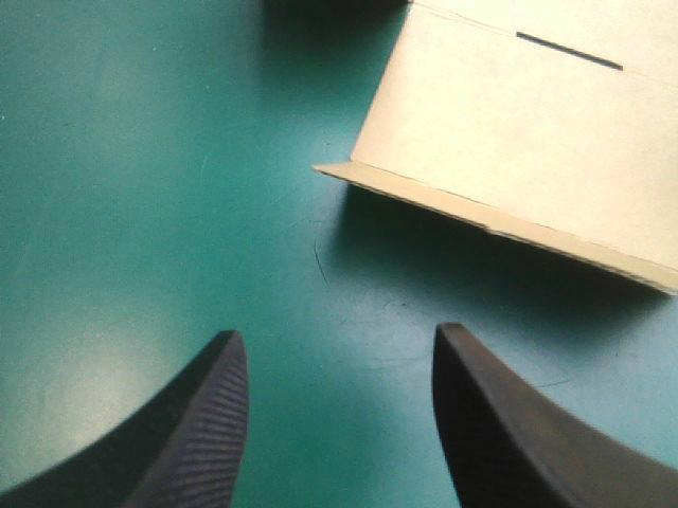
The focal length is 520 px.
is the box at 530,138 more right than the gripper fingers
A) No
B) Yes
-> B)
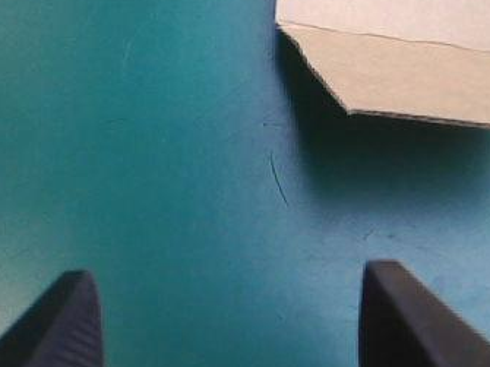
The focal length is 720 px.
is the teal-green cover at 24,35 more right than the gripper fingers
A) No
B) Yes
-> A)
